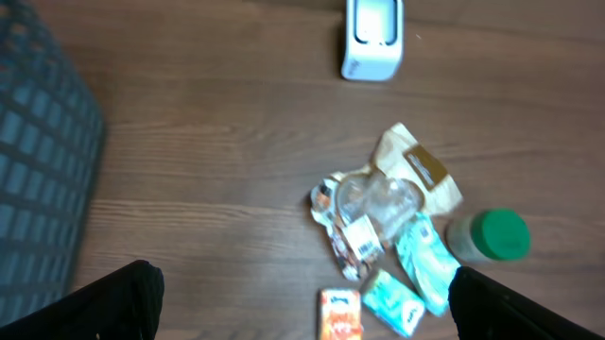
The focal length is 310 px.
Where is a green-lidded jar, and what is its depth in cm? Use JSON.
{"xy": [488, 237], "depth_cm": 38.0}
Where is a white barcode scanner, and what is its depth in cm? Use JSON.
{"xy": [374, 15], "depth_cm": 47.9}
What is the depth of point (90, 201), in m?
0.416
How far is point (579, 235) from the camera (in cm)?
48.9
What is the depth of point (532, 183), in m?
0.508
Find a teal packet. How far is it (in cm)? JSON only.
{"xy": [395, 305], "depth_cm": 39.6}
